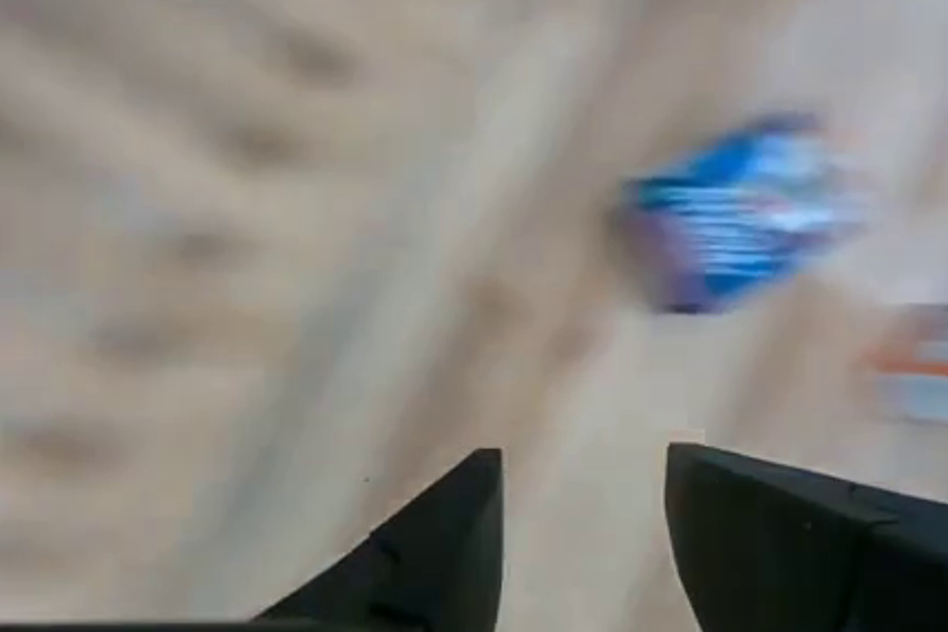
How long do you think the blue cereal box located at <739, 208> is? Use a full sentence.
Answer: The real-world length of the blue cereal box located at <739, 208> comes to approximately 11.8 cm.
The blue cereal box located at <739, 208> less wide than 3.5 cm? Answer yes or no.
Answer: no
